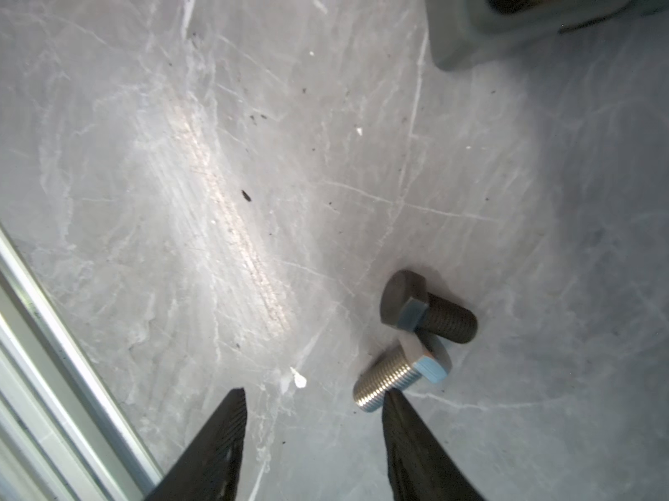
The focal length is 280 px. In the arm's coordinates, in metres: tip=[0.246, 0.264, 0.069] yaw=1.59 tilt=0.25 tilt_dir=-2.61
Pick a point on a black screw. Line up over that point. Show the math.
Black screw: at (430, 312)
Where the gripper would land: (324, 317)
Gap right in the picture: about 0.047 m
Gap up in the picture: about 0.015 m
Picture right, in the arm's axes = (cos(yaw), sin(yaw)) = (cos(1.59), sin(1.59)) = (-0.019, 1.000)
Picture up, in the arm's axes = (-sin(yaw), cos(yaw)) = (-1.000, -0.019)
Move = gap right * picture right + gap up * picture up = 0.047 * (-0.019, 1.000) + 0.015 * (-1.000, -0.019) = (-0.016, 0.047) m
Target = tip + move = (0.246, 0.264) + (-0.016, 0.047) = (0.230, 0.311) m
Length of the move = sqrt((-0.016)^2 + 0.047^2) = 0.050 m
Lined up to begin with (within 0.02 m)? 0.050 >= 0.02, so no
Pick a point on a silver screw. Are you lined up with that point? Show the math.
Silver screw: at (388, 377)
Where the gripper would land: (324, 317)
Gap right in the picture: about 0.033 m
Gap up in the picture: about -0.021 m
Picture right, in the arm's axes = (cos(yaw), sin(yaw)) = (cos(1.59), sin(1.59)) = (-0.019, 1.000)
Picture up, in the arm's axes = (-sin(yaw), cos(yaw)) = (-1.000, -0.019)
Move = gap right * picture right + gap up * picture up = 0.033 * (-0.019, 1.000) + (-0.021) * (-1.000, -0.019) = (0.020, 0.033) m
Target = tip + move = (0.246, 0.264) + (0.020, 0.033) = (0.266, 0.297) m
Length of the move = sqrt(0.020^2 + 0.033^2) = 0.039 m
Lined up (within 0.02 m)? 0.039 >= 0.02, so no
